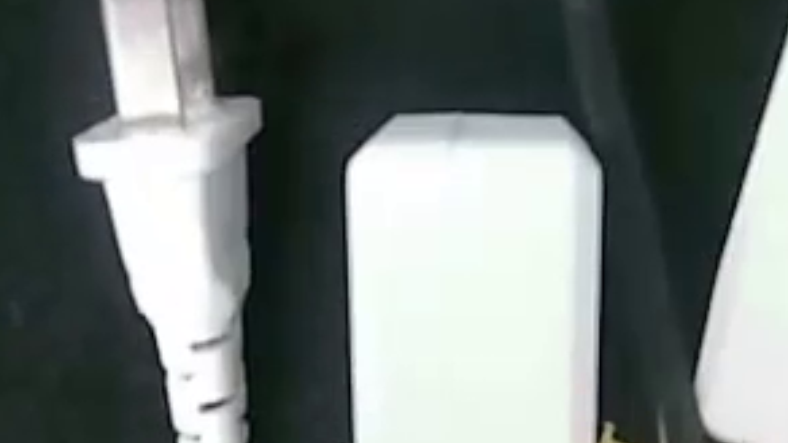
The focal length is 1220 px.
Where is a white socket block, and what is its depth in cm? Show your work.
Pixel: (473, 212)
Opposite edges: (352, 399), (595, 399)
Size in pixels = 595 - 352 = 243 px
True size: about 2.2 cm
Distance from the camera = focal length * true size / size in pixels = 1220 * 2.2 / 243 = 11.0 cm
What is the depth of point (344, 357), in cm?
13.5
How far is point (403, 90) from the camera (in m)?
0.127
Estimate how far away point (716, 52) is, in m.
0.124
